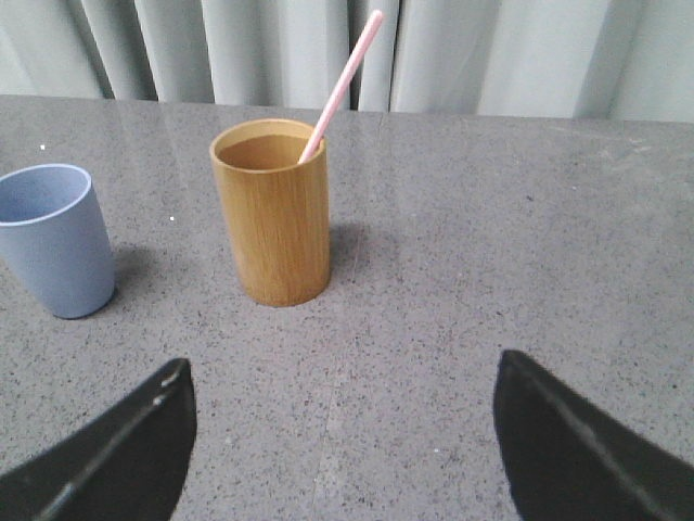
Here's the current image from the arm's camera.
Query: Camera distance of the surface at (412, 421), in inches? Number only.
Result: 14.0
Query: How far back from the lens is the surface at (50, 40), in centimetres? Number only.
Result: 71.5
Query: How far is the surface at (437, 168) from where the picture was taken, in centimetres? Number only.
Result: 60.0
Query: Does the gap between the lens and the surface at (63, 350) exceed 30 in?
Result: no
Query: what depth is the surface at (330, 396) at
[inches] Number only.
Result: 14.6
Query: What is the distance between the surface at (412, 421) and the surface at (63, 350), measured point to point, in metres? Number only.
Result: 0.266
